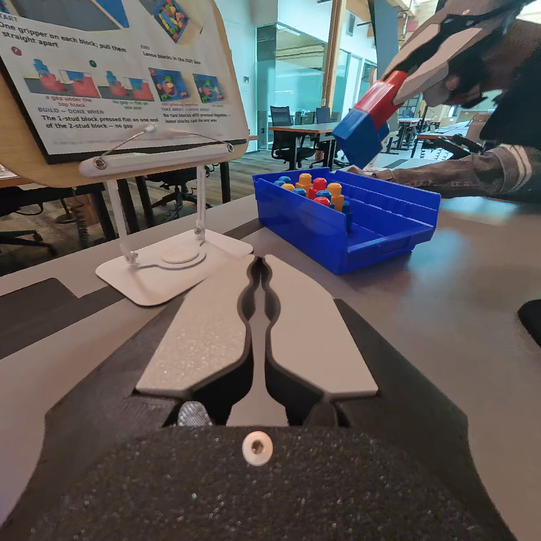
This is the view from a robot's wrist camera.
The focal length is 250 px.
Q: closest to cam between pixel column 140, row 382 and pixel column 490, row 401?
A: Pixel column 140, row 382
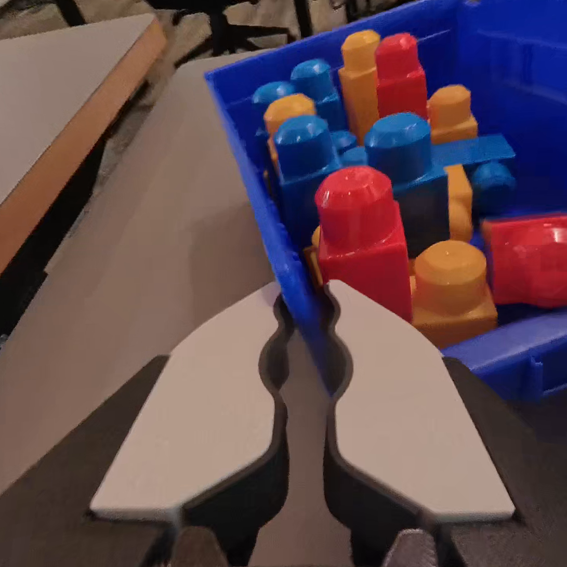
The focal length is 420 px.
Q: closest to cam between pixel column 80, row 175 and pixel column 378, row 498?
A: Pixel column 378, row 498
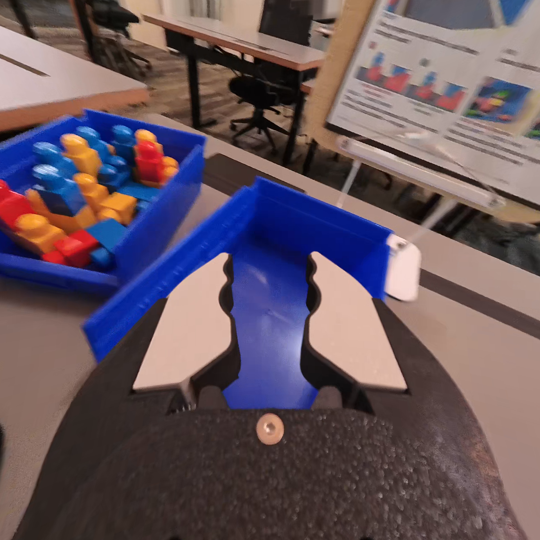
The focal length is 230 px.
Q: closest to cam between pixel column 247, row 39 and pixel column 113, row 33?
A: Pixel column 247, row 39
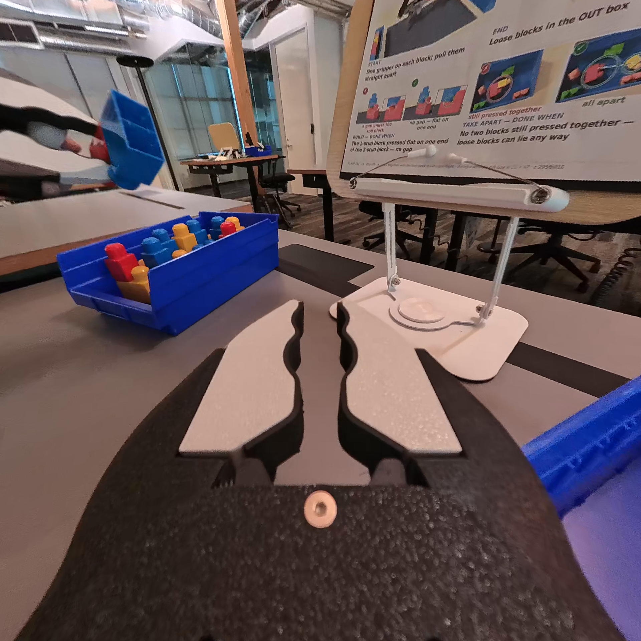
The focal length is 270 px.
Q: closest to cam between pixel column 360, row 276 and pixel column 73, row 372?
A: Pixel column 73, row 372
